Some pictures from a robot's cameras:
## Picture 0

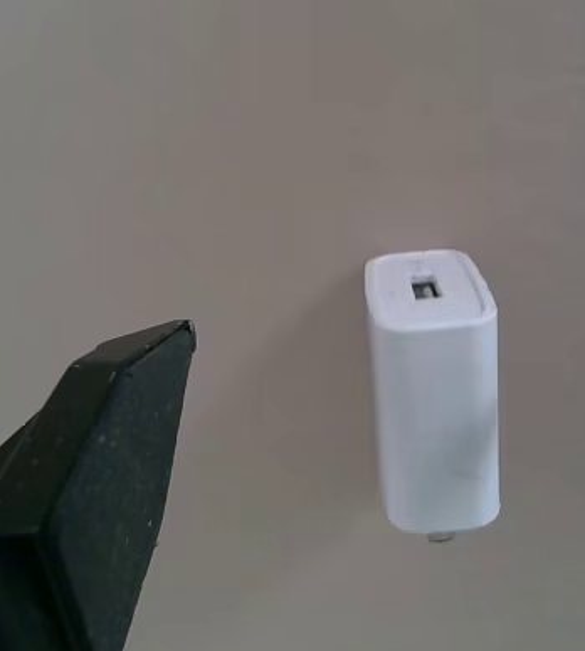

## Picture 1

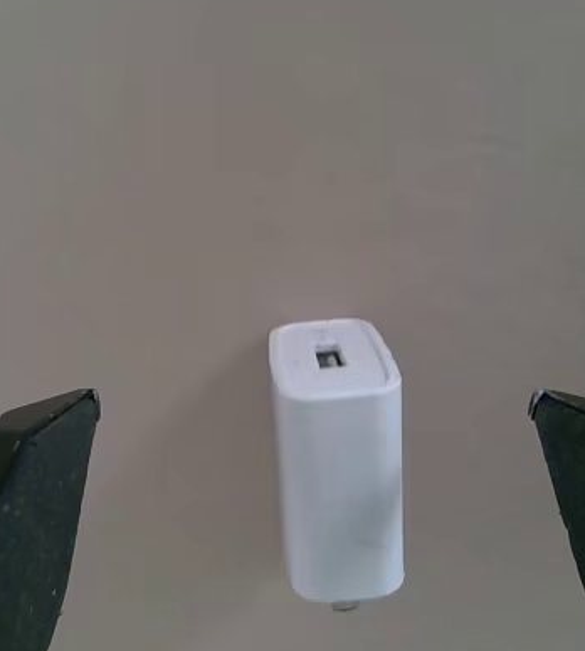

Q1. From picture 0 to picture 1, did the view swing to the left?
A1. no

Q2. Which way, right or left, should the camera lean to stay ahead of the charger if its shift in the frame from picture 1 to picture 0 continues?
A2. right

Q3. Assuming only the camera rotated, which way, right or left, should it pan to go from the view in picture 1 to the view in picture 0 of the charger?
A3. left

